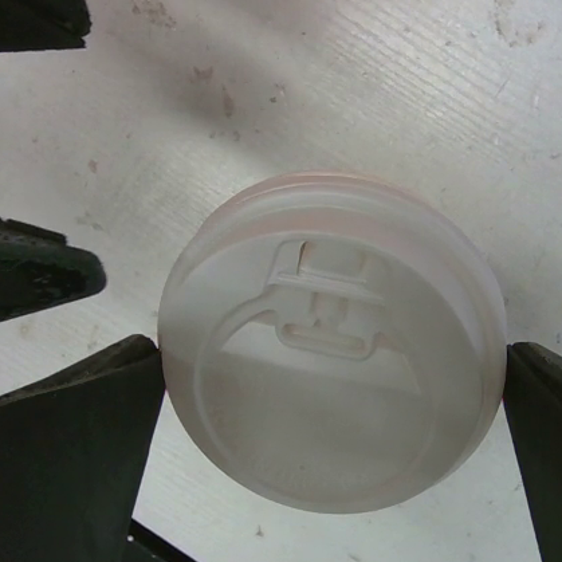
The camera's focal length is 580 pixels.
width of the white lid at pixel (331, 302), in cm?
Probably around 8.0 cm.

